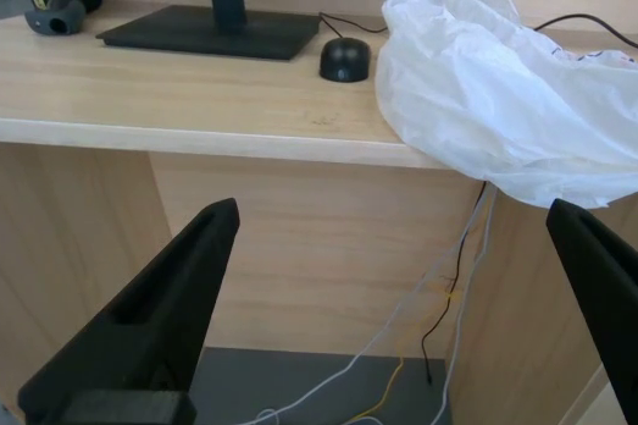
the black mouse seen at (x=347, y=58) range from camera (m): 0.395
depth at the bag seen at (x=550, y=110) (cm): 22.4
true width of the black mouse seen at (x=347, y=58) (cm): 4.9
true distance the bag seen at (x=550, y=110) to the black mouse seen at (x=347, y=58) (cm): 23.6
